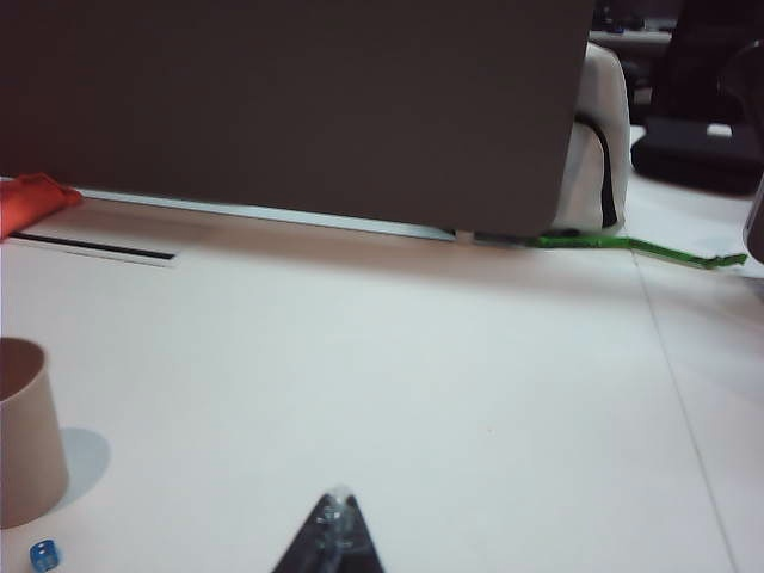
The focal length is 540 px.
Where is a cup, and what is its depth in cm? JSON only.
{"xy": [32, 462], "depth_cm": 30.8}
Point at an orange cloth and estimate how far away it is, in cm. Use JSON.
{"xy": [30, 197], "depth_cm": 69.8}
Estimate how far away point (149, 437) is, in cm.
38.5
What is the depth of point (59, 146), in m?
0.72
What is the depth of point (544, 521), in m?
0.33
